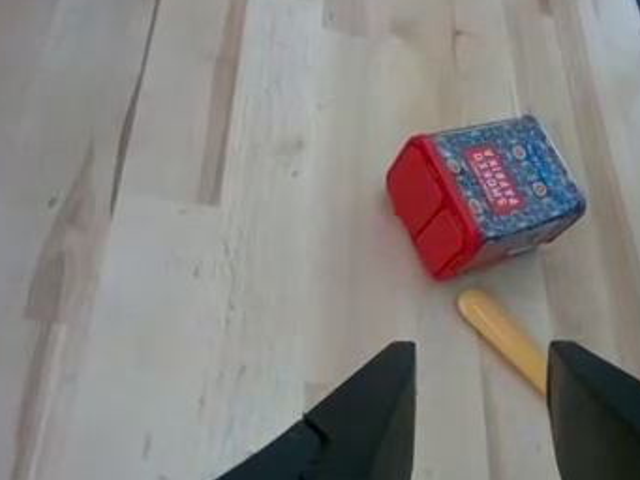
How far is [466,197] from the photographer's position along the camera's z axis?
280 mm

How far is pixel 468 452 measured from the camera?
26.9 cm

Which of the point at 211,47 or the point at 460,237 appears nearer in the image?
the point at 460,237

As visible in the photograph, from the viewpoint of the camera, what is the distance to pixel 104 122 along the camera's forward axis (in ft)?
0.995

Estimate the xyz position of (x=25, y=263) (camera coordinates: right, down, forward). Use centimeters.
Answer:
(-11.4, 1.0, 26.5)

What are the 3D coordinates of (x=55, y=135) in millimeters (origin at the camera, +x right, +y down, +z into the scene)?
(-114, -46, 294)

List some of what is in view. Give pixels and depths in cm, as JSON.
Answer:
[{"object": "wooden-handled spoon", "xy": [505, 338], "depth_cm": 29.6}, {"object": "red-lidded spice tin", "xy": [481, 197], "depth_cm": 28.4}]

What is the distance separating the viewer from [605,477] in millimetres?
74

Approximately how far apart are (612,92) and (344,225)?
25.3 centimetres

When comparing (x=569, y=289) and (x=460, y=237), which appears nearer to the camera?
(x=460, y=237)

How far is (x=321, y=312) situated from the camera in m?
0.285

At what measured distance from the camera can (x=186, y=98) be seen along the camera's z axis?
32.1 centimetres

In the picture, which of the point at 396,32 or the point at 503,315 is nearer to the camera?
the point at 503,315

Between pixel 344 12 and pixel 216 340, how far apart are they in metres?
0.223

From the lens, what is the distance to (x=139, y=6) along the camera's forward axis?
34.1 cm

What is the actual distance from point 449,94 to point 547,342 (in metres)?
0.165

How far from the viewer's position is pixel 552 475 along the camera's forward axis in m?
0.273

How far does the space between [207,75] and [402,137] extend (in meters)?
0.108
